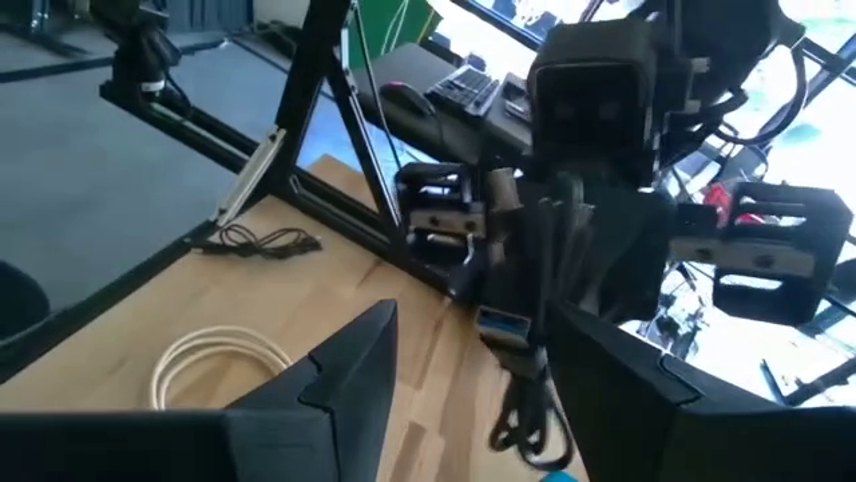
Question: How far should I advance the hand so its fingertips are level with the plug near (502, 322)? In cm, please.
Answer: 2.2 cm

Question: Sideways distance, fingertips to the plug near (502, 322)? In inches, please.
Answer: 0.4 in right

